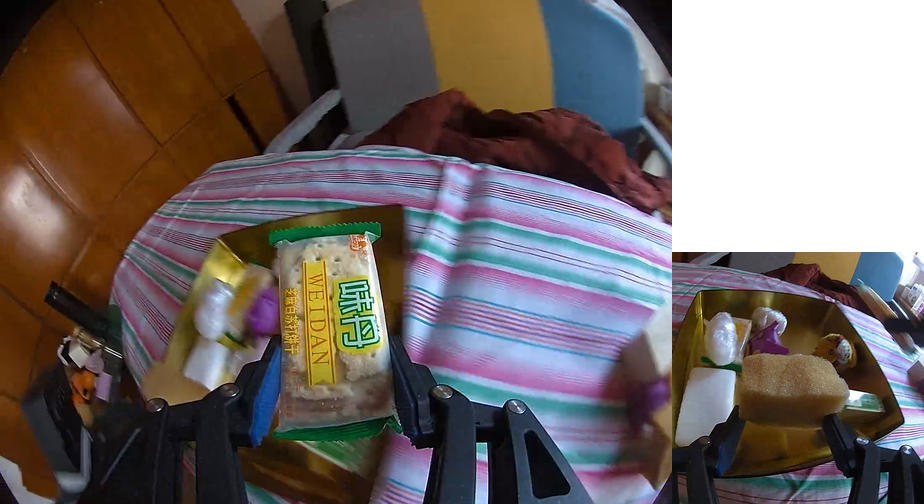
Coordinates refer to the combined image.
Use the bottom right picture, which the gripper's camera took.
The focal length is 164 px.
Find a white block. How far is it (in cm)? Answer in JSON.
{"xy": [706, 399], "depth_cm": 15.7}
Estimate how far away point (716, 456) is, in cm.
6.6
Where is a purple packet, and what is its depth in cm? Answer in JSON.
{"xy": [767, 341], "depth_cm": 21.2}
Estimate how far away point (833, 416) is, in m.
0.097
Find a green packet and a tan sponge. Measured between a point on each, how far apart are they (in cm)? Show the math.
Green packet: at (863, 405), depth ≈ 18.4 cm
Tan sponge: at (789, 386), depth ≈ 9.8 cm
Gap across the image ≈ 10.6 cm
Depth gap = 18.4 - 9.8 = 8.6 cm
Distance = √(gap across the image² + depth gap²) = √(10.6² + 8.6²) = 13.6 cm
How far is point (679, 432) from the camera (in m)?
0.127
